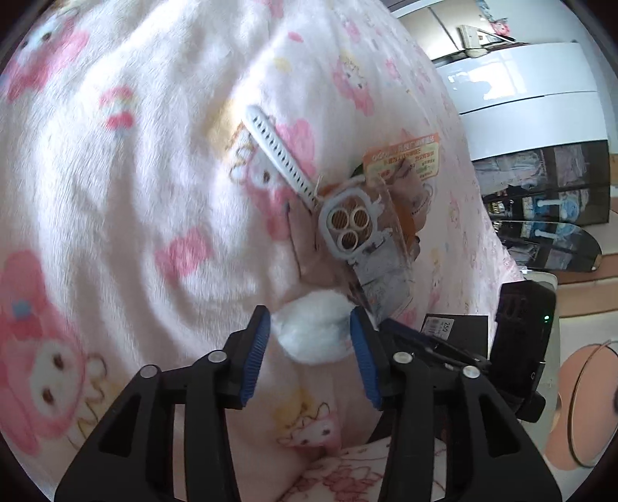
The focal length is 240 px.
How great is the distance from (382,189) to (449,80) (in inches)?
63.03

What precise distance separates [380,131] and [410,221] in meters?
0.10

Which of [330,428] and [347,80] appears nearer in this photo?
[330,428]

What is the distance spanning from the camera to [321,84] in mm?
163

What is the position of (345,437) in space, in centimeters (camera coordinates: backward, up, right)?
(-17.6, -17.3, 3.5)

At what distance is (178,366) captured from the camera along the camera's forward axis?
9.5cm

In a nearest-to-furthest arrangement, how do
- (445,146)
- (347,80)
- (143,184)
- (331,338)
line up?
(143,184), (331,338), (347,80), (445,146)

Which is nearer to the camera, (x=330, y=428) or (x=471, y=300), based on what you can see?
(x=330, y=428)

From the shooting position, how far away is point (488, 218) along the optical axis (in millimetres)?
951

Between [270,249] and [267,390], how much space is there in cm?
8.9

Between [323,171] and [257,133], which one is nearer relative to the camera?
[257,133]

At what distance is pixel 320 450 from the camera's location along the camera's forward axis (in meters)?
0.15

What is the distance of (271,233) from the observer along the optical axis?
0.468ft

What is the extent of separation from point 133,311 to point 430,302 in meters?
0.35

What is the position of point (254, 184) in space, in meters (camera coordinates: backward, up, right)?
(-0.135, 0.042, -0.032)

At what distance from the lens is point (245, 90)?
0.401ft

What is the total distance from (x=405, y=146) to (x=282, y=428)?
0.25 meters

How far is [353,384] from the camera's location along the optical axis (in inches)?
7.20

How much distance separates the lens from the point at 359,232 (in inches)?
6.79

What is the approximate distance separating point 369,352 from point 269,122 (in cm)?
14.4

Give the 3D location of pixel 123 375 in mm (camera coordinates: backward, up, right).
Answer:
(-73, -55, -84)

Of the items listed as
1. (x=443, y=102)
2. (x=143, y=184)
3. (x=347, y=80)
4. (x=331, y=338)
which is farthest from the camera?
(x=443, y=102)

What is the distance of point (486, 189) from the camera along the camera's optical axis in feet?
4.60
